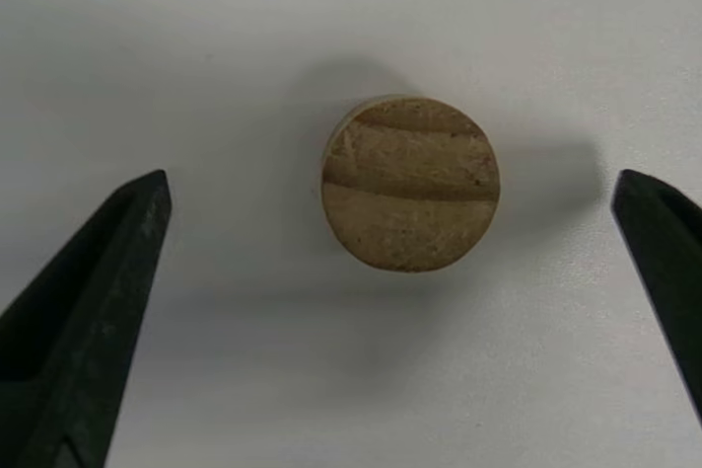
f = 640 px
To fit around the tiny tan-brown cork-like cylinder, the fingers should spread 3.2 cm.
